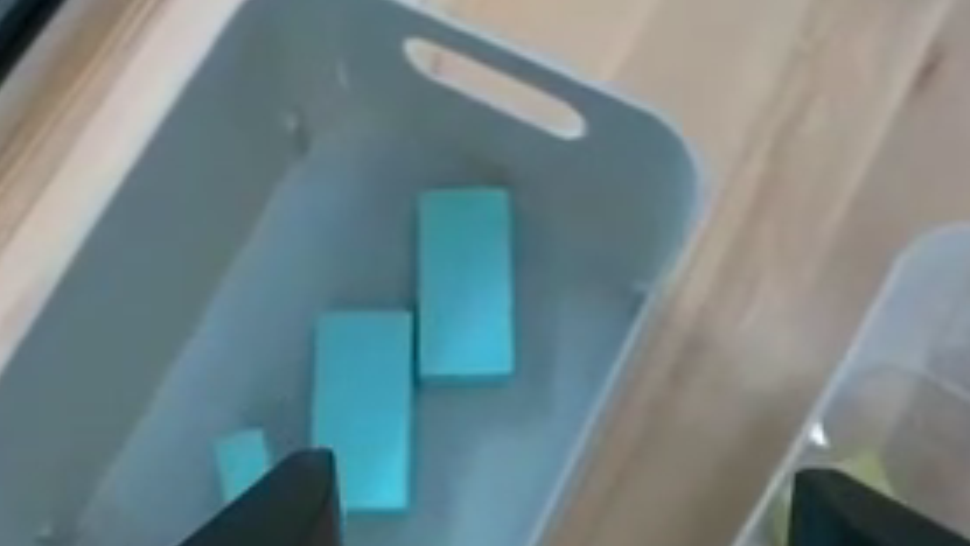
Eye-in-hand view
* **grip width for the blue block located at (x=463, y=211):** 29 millimeters
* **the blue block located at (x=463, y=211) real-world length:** 61 millimeters
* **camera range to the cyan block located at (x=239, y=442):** 324 millimeters
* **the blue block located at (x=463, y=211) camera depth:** 359 millimeters
